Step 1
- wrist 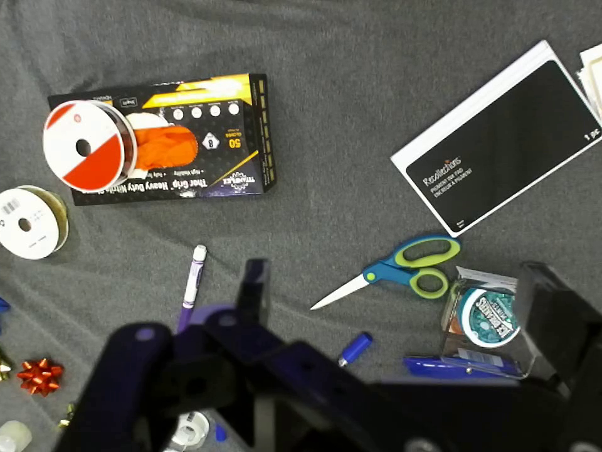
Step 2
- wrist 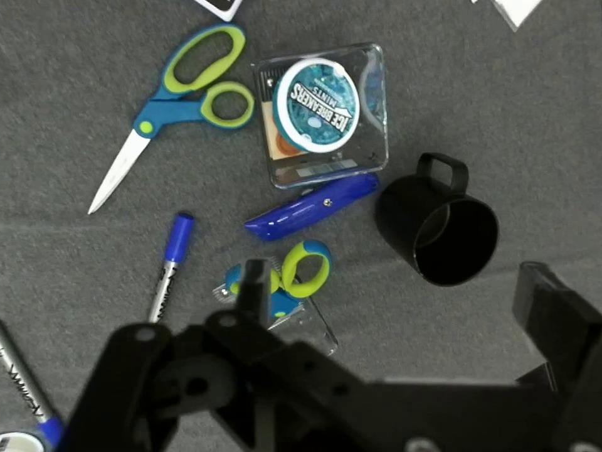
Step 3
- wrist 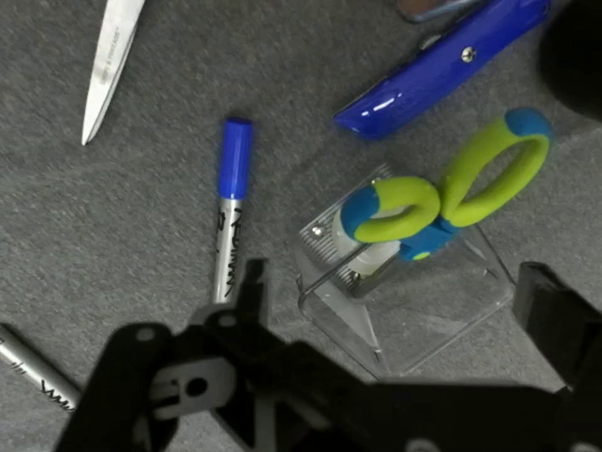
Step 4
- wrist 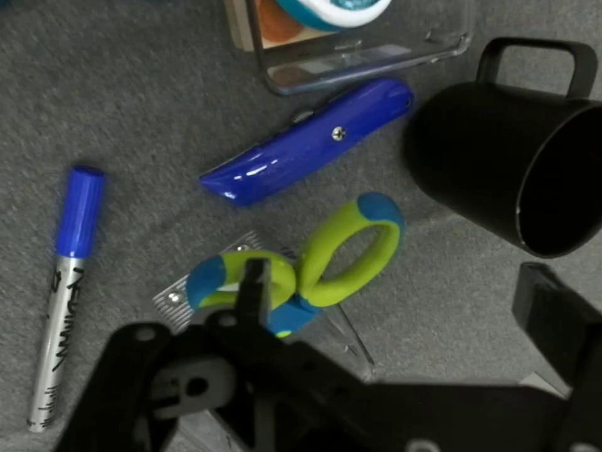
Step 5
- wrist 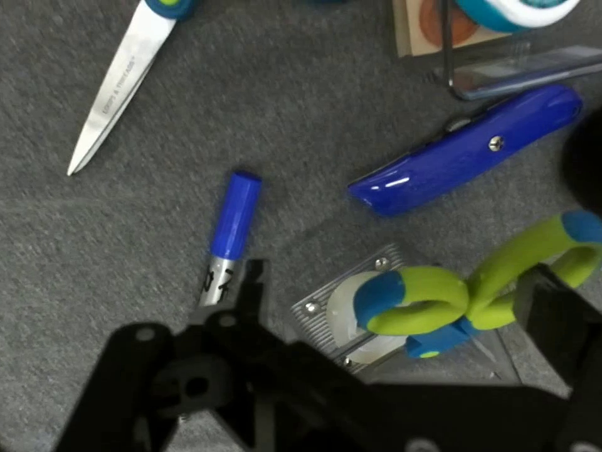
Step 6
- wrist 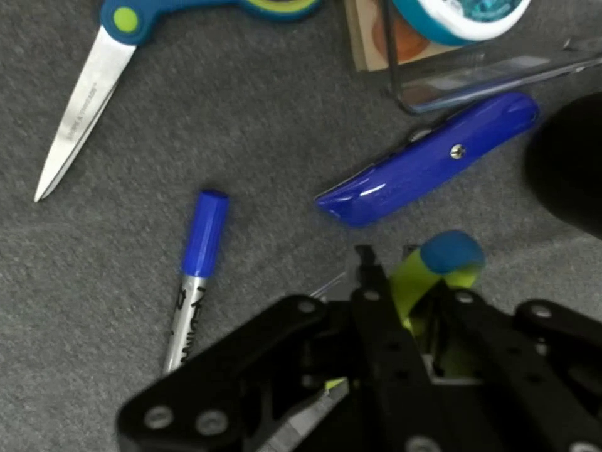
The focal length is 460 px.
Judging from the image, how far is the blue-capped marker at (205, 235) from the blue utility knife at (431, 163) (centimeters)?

approximately 12.9 cm

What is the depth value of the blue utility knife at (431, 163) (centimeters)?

approximately 25.5 cm

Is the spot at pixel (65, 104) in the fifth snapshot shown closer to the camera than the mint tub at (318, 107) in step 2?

yes

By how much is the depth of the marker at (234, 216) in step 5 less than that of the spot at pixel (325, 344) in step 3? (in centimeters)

13.9 cm

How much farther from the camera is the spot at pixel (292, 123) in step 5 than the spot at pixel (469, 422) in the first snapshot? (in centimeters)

15.1 cm

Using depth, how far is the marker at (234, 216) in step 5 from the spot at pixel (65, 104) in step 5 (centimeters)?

approximately 9.2 cm

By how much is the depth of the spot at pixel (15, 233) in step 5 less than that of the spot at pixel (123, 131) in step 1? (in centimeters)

27.7 cm

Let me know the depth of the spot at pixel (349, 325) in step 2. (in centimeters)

approximately 53.3 cm

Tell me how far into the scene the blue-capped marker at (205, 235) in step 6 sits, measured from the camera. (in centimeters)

approximately 23.8 cm

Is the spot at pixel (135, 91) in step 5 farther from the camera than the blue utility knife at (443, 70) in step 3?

no

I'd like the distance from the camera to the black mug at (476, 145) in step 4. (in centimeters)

approximately 24.8 cm

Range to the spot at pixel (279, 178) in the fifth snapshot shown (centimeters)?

approximately 24.7 cm

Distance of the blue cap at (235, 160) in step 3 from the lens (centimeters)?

approximately 26.1 cm

